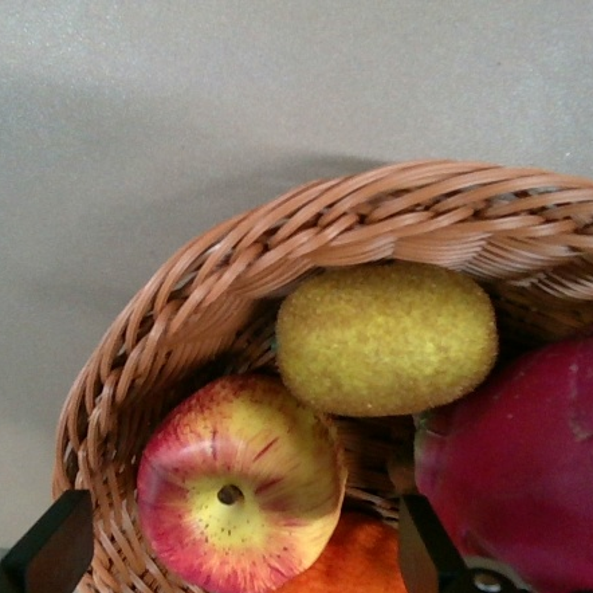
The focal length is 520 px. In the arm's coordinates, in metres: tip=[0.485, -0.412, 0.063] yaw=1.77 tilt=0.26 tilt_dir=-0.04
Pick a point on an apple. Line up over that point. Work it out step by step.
Apple: pixel (243, 468)
Where the gripper would land: (246, 524)
Gap right in the picture ~ 0.000 m
Gap up in the picture ~ 0.021 m
Picture right, in the arm's axes = (cos(yaw), sin(yaw)) = (cos(1.77), sin(1.77)) = (-0.198, 0.980)
Picture up, in the arm's axes = (-sin(yaw), cos(yaw)) = (-0.980, -0.198)
Move = gap right * picture right + gap up * picture up = 0.000 * (-0.198, 0.980) + 0.021 * (-0.980, -0.198) = (-0.021, -0.004) m
Target = tip + move = (0.485, -0.412) + (-0.021, -0.004) = (0.464, -0.416) m
Length of the move = sqrt((-0.021)**2 + (-0.004)**2) = 0.021 m
Lined up before the move (within 0.02 m)? 0.021 >= 0.02, so no
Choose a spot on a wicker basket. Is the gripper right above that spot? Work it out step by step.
Wicker basket: pixel (568, 254)
Where the gripper would land: (246, 524)
Gap right in the picture ~ 0.091 m
Gap up in the picture ~ 0.084 m
Picture right, in the arm's axes = (cos(yaw), sin(yaw)) = (cos(1.77), sin(1.77)) = (-0.198, 0.980)
Picture up, in the arm's axes = (-sin(yaw), cos(yaw)) = (-0.980, -0.198)
Move = gap right * picture right + gap up * picture up = 0.091 * (-0.198, 0.980) + 0.084 * (-0.980, -0.198) = (-0.100, 0.073) m
Target = tip + move = (0.485, -0.412) + (-0.100, 0.073) = (0.385, -0.339) m
Length of the move = sqrt((-0.100)**2 + 0.073**2) = 0.124 m
Lined up (within 0.02 m)? 0.124 >= 0.02, so no
